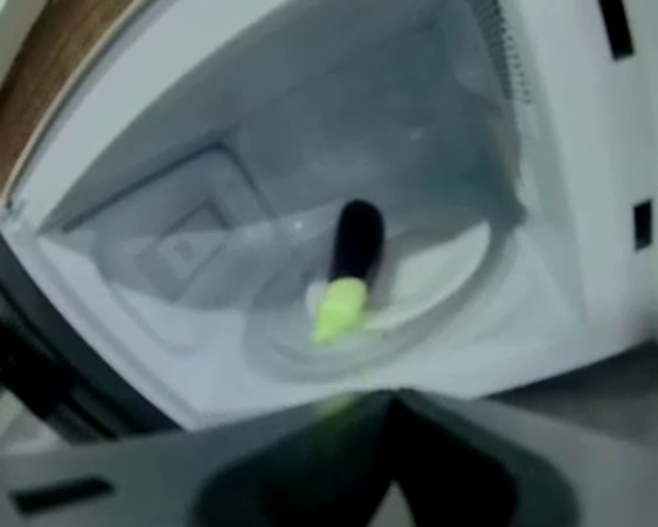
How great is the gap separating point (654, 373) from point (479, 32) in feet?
0.660

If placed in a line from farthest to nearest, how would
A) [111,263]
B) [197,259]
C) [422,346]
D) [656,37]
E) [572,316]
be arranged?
[197,259], [111,263], [422,346], [572,316], [656,37]

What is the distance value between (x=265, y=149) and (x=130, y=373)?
0.270 m

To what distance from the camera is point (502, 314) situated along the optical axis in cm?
15.8

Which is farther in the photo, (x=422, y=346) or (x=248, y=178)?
(x=248, y=178)

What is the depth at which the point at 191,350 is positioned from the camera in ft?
0.867

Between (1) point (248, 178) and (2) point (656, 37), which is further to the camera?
(1) point (248, 178)

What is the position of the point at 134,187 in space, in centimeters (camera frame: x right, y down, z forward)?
(-17.3, -6.3, 26.4)

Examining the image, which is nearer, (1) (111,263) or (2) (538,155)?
(2) (538,155)

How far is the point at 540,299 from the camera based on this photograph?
0.150 meters

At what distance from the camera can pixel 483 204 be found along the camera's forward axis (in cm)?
25.3

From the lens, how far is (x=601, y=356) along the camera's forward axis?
128 mm

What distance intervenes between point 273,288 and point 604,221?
0.984 ft

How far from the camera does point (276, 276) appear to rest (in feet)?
1.204

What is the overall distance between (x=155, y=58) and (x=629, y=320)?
9.09 inches

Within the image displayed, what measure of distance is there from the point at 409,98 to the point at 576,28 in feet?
0.827

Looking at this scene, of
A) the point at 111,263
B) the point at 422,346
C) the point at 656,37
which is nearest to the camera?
the point at 656,37

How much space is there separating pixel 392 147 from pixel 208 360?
27.8 cm

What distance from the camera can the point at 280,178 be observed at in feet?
1.278

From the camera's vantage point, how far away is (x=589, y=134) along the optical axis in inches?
3.03

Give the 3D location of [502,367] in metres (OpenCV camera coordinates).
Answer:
(0.086, 0.055, 0.144)

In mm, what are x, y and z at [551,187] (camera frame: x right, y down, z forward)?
(91, -31, 108)

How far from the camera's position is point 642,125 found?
68mm
